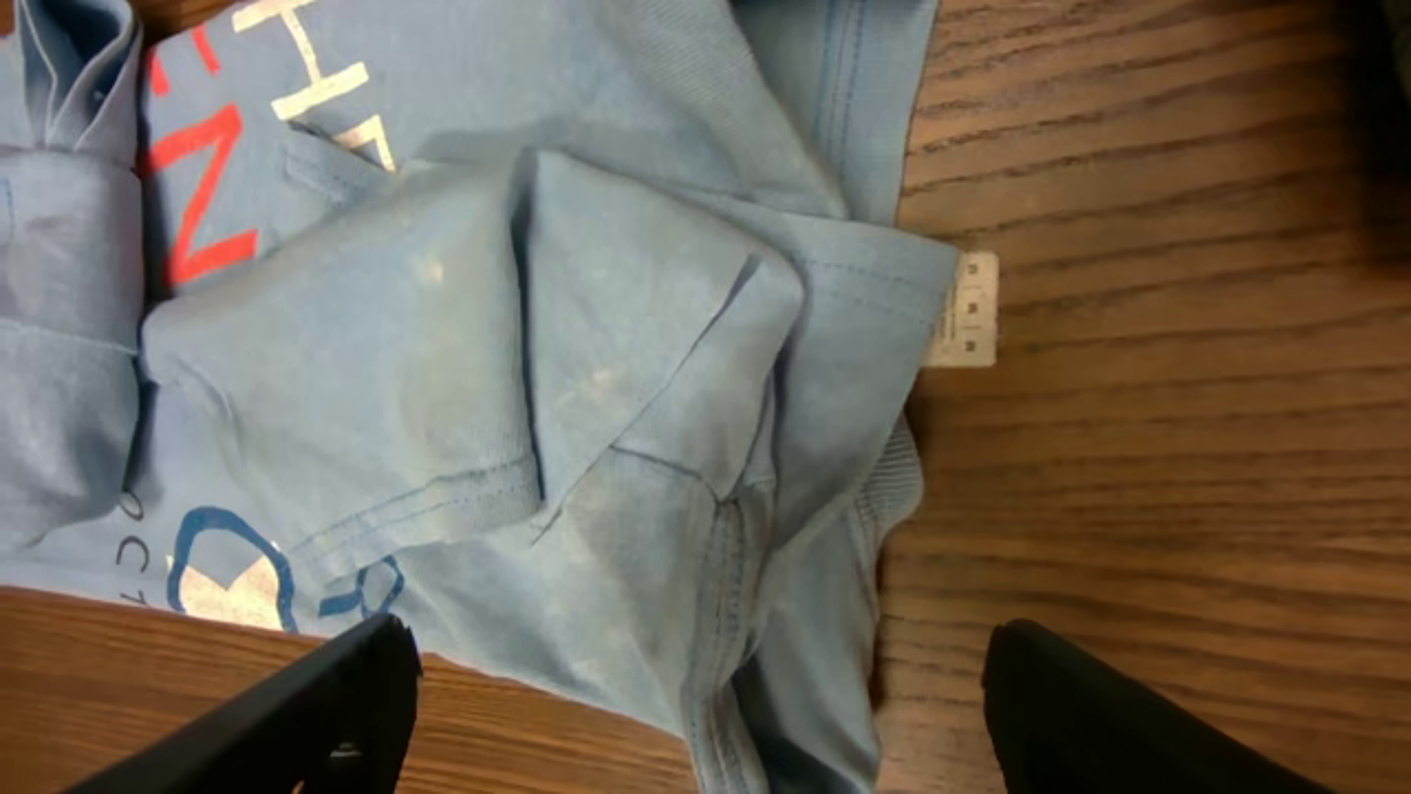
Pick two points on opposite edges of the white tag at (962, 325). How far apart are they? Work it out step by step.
Actual span ≈ 2.6 cm
Endpoints: (962, 254), (962, 367)
Apparent span = 367 − 254 = 113 px
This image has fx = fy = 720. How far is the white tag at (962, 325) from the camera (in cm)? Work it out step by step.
Depth = focal length × actual span ÷ apparent span = 720 × 2.6 ÷ 113 = 16.6 cm
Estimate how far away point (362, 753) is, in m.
0.081
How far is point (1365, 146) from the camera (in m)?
0.139
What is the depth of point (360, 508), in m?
0.187
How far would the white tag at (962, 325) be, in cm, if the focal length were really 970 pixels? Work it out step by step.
Depth = focal length × actual span ÷ apparent span = 970 × 2.6 ÷ 113 = 22.3 cm
